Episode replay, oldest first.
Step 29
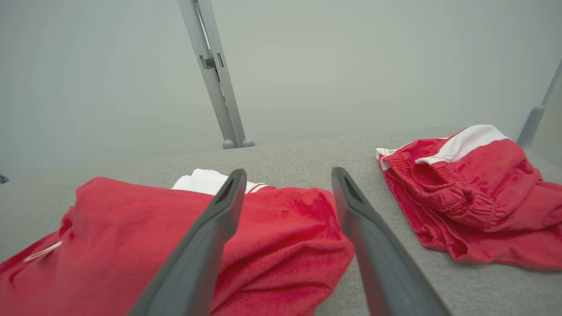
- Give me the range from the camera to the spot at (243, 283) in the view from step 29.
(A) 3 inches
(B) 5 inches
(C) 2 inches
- (B)
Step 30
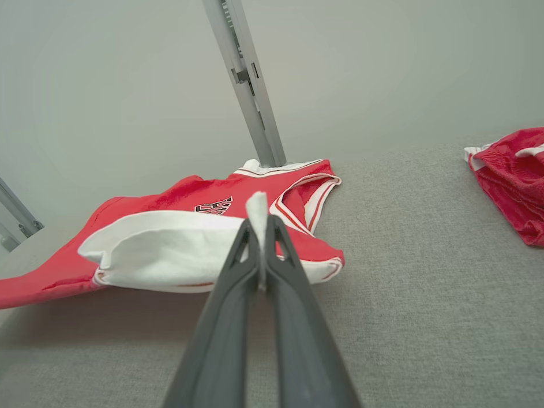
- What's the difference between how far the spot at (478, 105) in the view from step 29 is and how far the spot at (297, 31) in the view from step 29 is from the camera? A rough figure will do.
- 4 inches
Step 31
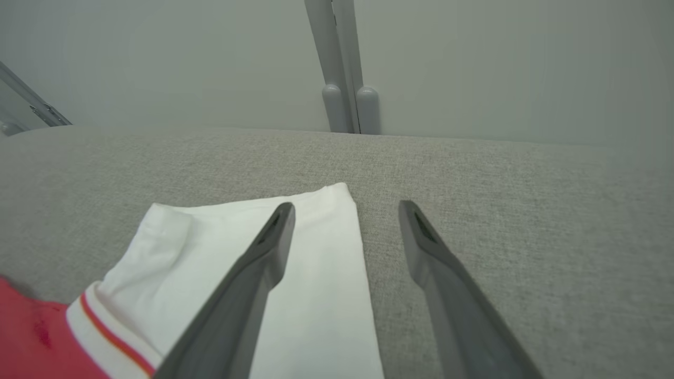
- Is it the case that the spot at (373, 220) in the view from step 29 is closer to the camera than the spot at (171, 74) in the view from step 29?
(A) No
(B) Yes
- (B)
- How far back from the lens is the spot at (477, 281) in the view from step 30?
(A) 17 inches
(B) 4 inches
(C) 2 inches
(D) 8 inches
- (D)
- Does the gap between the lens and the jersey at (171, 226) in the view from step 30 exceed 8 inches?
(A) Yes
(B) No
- (B)
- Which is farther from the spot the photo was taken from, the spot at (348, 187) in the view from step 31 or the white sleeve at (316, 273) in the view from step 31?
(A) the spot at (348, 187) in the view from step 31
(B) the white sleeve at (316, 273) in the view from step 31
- (A)
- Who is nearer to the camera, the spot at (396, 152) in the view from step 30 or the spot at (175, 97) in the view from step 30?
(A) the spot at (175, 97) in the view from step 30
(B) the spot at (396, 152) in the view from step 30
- (B)
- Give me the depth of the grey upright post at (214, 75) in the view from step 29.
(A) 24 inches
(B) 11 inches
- (A)
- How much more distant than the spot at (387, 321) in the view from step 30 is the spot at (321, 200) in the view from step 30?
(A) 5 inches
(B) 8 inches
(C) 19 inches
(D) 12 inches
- (A)
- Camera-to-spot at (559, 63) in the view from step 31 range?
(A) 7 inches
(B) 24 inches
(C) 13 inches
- (C)
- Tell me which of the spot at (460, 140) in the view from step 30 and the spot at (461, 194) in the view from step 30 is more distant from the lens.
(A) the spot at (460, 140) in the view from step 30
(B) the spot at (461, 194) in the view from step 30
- (A)
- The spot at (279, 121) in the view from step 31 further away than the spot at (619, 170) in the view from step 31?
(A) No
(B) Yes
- (B)
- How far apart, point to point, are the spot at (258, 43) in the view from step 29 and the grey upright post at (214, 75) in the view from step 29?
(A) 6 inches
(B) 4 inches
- (A)
